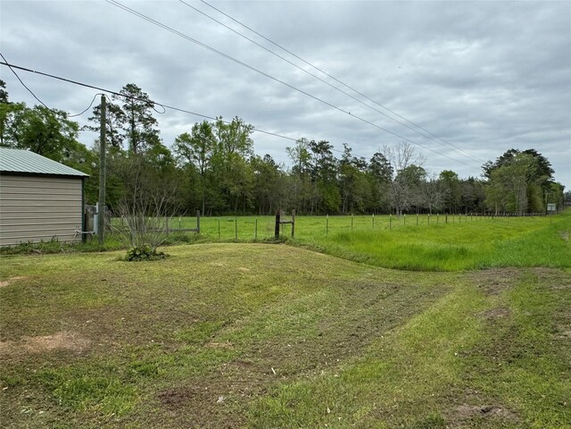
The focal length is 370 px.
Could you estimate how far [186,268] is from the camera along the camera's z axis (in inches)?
316

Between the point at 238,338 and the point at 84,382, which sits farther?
the point at 238,338

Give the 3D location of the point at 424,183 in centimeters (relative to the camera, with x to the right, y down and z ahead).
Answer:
(2632, -584, 6969)

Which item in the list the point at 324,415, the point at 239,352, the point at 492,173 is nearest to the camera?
the point at 324,415

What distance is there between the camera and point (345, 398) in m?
3.40

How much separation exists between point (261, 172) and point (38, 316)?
180 feet

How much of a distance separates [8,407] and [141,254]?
20.1 feet

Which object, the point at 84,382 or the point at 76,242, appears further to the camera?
the point at 76,242

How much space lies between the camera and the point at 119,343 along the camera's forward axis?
440 centimetres

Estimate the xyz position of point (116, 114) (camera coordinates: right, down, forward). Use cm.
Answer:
(-2005, -1180, 4356)

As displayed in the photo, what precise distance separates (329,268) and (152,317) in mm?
6122

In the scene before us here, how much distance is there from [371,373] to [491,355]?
1.51 m

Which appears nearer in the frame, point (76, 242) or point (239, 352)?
point (239, 352)

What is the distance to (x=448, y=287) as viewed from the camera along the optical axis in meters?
8.96

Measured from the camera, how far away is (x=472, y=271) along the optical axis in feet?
37.0

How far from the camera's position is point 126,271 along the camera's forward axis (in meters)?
7.50

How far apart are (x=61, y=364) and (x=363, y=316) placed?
442 cm

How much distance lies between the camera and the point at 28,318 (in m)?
4.77

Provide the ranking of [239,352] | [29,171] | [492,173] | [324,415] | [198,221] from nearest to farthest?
[324,415] < [239,352] < [29,171] < [198,221] < [492,173]

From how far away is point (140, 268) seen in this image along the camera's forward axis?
7840mm

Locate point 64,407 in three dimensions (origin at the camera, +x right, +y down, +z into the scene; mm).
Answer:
(-1919, 1678, 3191)

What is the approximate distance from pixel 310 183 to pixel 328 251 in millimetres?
52158

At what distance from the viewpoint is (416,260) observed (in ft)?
41.1
